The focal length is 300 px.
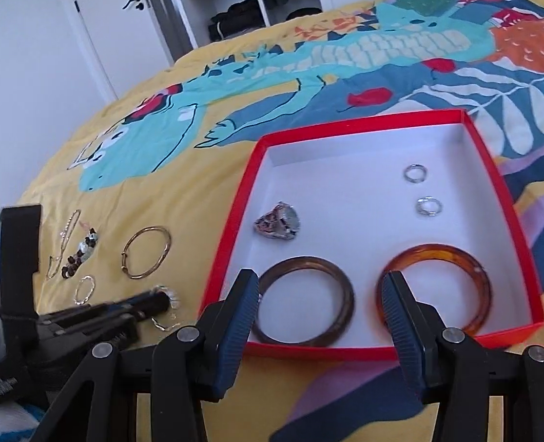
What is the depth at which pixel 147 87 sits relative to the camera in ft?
3.142

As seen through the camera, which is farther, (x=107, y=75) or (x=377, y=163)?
(x=107, y=75)

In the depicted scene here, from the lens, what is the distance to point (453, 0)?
50.5 centimetres

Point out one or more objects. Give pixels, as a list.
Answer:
- brown bangle (306,301)
- amber bangle (439,286)
- chunky ring (279,221)

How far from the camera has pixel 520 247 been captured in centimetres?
13.4

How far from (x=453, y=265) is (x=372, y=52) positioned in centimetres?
45.1

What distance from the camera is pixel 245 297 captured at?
0.342 feet

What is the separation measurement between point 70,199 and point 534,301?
66.8 centimetres

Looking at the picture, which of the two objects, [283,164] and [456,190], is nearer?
[456,190]

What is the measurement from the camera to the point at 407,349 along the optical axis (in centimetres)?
7.6

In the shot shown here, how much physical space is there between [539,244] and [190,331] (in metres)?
0.213

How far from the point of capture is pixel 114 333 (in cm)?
15.2

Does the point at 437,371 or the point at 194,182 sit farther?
the point at 194,182

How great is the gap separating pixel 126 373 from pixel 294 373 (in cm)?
12.5

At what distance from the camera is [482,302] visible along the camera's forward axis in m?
0.147

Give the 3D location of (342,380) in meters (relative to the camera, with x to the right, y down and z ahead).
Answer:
(0.038, 0.095, 0.156)

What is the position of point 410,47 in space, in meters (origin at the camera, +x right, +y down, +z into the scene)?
(0.247, -0.323, 0.446)

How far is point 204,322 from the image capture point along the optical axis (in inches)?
3.50
